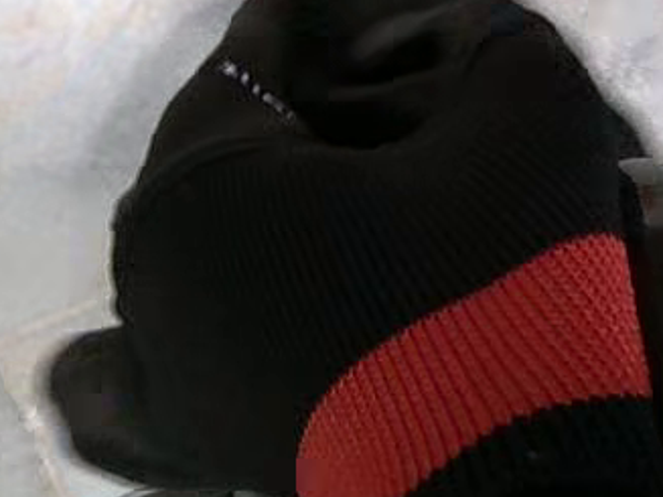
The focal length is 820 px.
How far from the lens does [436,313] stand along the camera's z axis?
0.06 m

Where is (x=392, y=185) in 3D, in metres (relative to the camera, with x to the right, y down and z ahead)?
(0.006, -0.006, 0.072)

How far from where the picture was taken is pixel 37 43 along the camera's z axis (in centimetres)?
62.7

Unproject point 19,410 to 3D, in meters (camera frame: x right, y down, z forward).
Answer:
(-0.218, 0.114, 0.634)

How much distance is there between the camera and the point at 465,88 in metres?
0.09

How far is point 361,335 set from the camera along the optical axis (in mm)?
65

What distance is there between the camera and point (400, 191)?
0.07 metres

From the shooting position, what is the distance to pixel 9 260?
0.63m

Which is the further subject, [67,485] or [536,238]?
[67,485]

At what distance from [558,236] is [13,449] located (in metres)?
0.64

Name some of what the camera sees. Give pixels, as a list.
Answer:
- red band [475, 372]

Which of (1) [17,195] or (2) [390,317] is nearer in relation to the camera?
(2) [390,317]

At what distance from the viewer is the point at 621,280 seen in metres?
0.06

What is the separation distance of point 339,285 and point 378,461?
0.01 meters

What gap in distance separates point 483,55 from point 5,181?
58.8 centimetres

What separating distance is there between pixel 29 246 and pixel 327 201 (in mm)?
596

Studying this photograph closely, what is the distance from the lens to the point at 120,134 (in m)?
0.63
